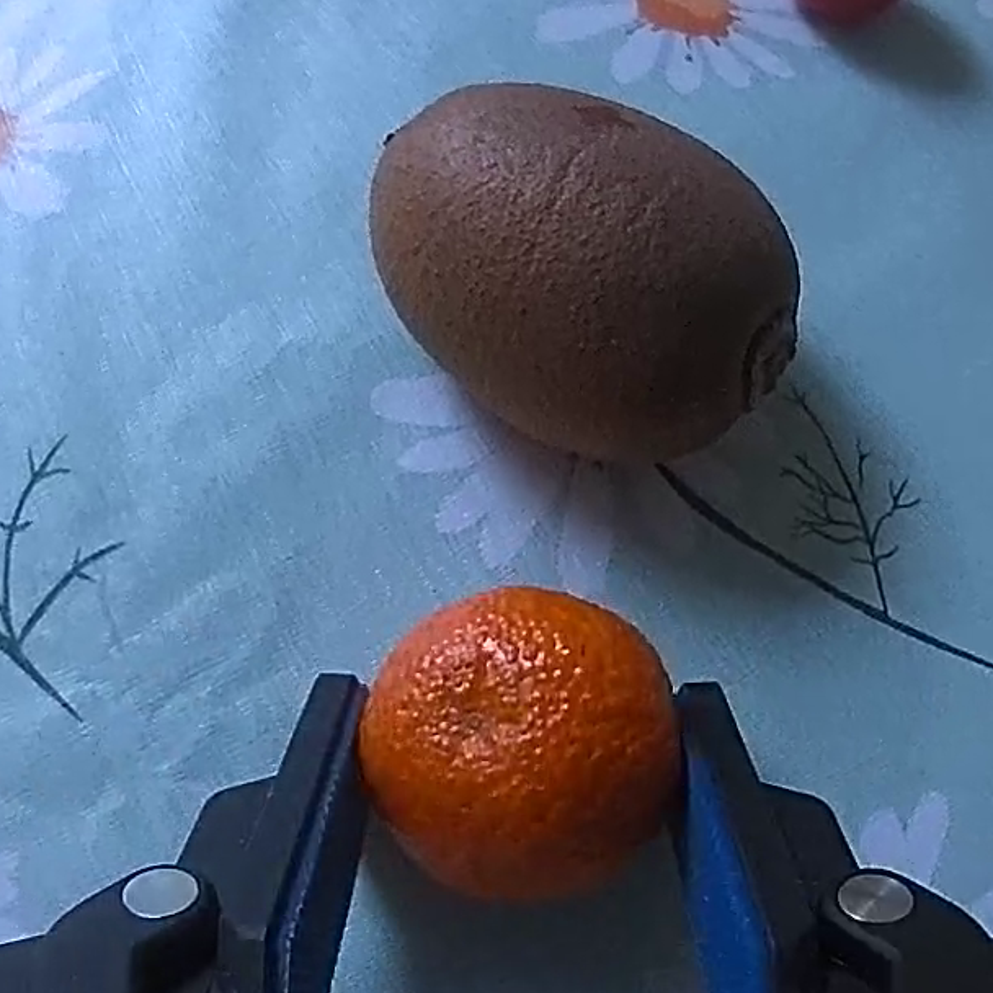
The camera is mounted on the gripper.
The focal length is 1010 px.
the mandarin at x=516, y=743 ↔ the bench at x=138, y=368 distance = 9.0 cm.
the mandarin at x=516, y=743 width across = 3.4 cm.
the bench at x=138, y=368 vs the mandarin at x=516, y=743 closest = The mandarin.
